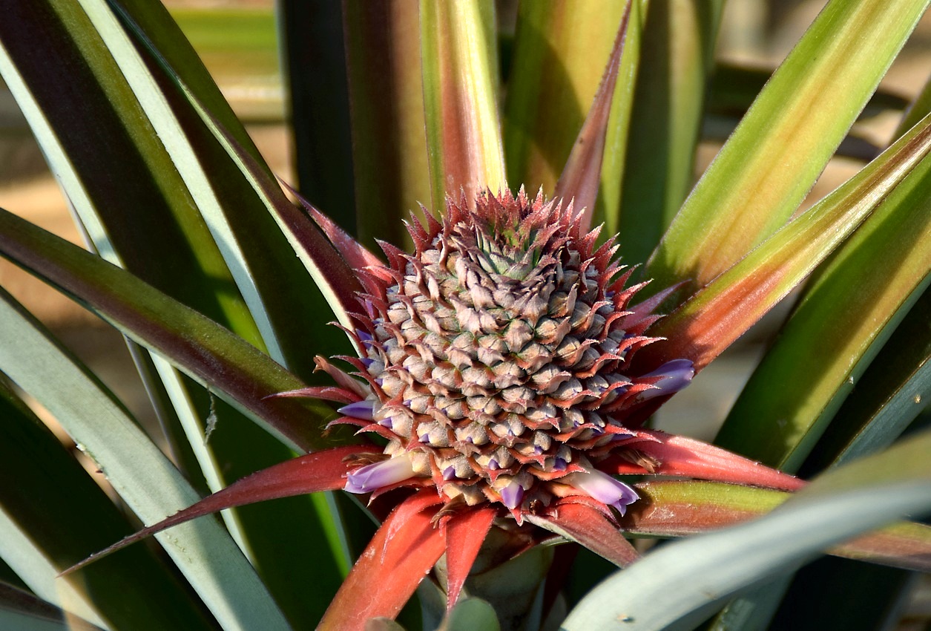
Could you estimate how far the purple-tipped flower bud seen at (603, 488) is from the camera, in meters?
About 0.299 m.
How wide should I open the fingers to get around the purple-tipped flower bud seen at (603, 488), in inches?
About 0.3 in.
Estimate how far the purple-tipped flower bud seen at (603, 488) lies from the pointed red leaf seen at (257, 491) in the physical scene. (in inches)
About 3.5 in.
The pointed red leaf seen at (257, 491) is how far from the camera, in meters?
About 0.289 m.
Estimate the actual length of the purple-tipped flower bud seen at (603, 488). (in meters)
About 0.020 m.
